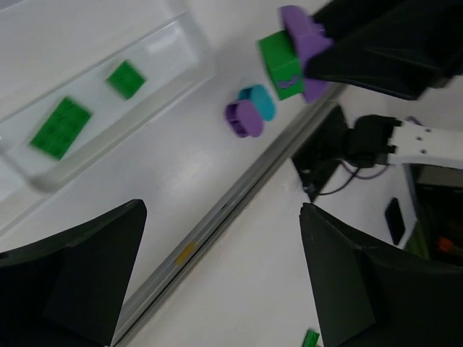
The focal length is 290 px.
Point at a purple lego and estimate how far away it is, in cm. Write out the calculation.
Location: (243, 117)
Edges: (234, 102), (255, 137)
Apparent size = sqrt((255 - 234)^2 + (137 - 102)^2) = 41 px
Actual size: about 6.2 cm
Depth = focal length * actual size / apparent size = 290 * 6.2 / 41 = 43.9 cm
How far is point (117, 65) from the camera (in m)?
0.335
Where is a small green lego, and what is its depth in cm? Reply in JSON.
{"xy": [312, 335], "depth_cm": 63.4}
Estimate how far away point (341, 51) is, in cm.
17.4
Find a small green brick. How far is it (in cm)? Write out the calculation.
Location: (126, 79)
Edges: (117, 90), (136, 69)
Apparent size = sqrt((136 - 117)^2 + (90 - 69)^2) = 28 px
Actual size: about 3.3 cm
Depth = focal length * actual size / apparent size = 290 * 3.3 / 28 = 34.2 cm
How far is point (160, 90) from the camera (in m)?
0.370
